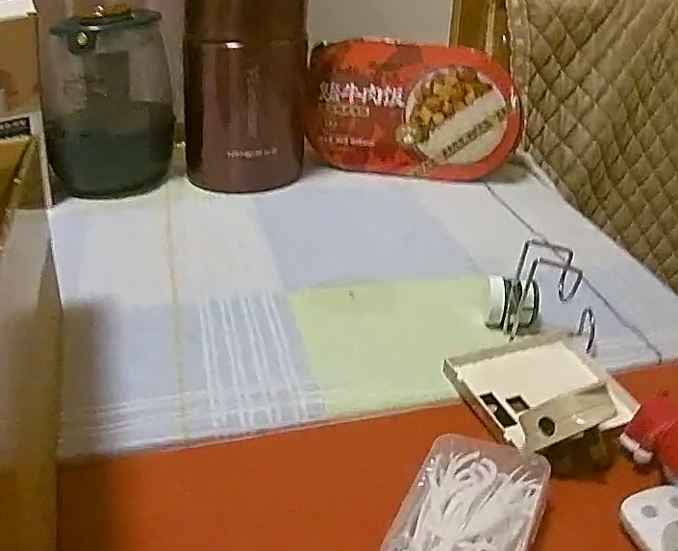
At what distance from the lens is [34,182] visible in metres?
0.368

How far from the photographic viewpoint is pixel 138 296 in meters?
0.487

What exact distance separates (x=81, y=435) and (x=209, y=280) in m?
0.174

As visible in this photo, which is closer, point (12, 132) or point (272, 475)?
point (272, 475)

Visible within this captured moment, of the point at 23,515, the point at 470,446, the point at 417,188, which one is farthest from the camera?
the point at 417,188

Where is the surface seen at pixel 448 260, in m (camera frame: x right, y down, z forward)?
(0.083, -0.013, 0.547)

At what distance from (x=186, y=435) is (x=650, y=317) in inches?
13.13

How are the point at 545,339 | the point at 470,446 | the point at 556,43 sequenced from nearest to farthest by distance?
1. the point at 470,446
2. the point at 545,339
3. the point at 556,43

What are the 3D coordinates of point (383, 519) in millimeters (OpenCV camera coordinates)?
(20, 112, 317)

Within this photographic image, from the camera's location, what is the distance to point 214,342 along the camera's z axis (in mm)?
441

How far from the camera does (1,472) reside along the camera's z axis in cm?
21.3

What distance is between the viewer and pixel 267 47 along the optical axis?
0.604 metres

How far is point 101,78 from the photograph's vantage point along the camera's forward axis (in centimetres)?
58.8

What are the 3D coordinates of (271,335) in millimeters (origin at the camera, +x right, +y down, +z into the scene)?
(-42, 37, 449)

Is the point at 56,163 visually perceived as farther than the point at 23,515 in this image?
Yes

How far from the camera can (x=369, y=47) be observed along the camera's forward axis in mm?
669

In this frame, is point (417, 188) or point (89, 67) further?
point (417, 188)

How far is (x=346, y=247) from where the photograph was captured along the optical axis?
55.7 centimetres

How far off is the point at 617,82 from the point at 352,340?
534 millimetres

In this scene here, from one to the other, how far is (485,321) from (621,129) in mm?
462

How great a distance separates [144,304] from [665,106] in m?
0.669

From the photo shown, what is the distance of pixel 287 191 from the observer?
653 millimetres

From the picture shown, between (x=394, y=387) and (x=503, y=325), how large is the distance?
103 mm
